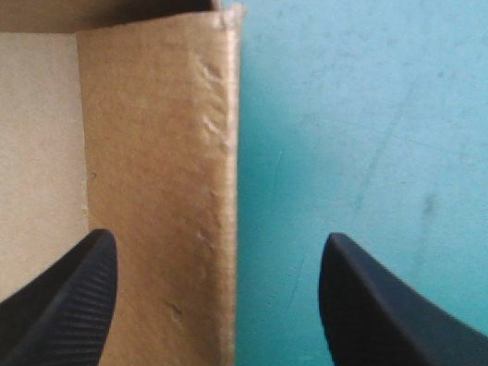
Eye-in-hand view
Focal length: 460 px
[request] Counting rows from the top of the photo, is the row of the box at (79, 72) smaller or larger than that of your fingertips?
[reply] Smaller.
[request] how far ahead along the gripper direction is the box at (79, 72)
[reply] About 10.4cm.
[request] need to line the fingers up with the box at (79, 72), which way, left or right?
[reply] Left.
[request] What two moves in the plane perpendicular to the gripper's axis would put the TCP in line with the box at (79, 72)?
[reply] Left: 6.3cm, up: 3.0cm.
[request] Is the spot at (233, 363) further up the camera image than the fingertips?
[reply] No.
